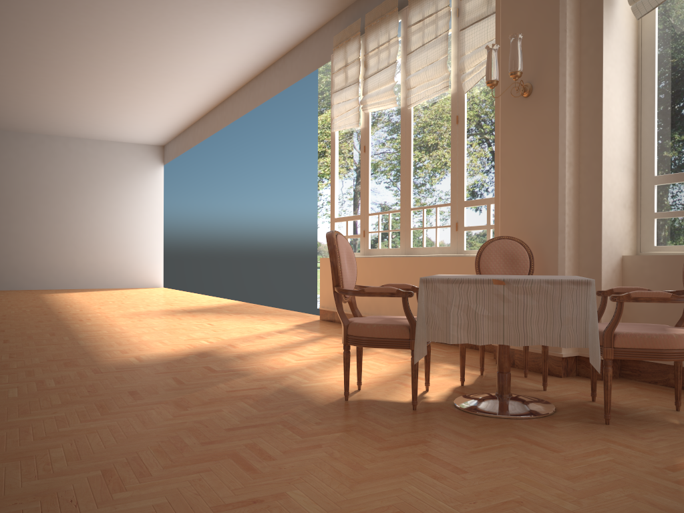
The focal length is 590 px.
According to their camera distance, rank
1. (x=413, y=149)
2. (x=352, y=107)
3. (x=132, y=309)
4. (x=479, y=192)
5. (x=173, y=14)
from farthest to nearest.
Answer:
1. (x=132, y=309)
2. (x=173, y=14)
3. (x=352, y=107)
4. (x=413, y=149)
5. (x=479, y=192)

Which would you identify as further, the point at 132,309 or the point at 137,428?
the point at 132,309

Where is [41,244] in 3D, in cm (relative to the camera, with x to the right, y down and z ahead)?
(-773, -50, 1525)

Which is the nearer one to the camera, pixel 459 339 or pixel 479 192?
pixel 459 339

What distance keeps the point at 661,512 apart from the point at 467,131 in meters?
4.14

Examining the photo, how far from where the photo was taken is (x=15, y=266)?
15.0m

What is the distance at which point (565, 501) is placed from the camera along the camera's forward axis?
1.86 metres

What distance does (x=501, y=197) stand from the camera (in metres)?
4.34

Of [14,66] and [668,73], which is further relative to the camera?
[14,66]

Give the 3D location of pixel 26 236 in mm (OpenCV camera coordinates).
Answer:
(-8032, -702, 15073)

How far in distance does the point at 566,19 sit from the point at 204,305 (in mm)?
7595

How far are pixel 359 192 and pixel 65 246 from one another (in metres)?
11.2

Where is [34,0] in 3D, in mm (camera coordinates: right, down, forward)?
(-3842, -3289, 7397)

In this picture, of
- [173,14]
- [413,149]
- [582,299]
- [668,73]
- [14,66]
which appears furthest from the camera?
[14,66]

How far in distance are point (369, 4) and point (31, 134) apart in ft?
37.8

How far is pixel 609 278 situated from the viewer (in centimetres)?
381

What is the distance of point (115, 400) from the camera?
10.5ft

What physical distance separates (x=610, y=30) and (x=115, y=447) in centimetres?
374

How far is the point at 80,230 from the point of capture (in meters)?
15.7

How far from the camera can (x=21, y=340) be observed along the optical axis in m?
5.53

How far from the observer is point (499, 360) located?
3.08m

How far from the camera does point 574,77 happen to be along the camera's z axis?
3905 mm

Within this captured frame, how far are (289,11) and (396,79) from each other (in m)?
2.19
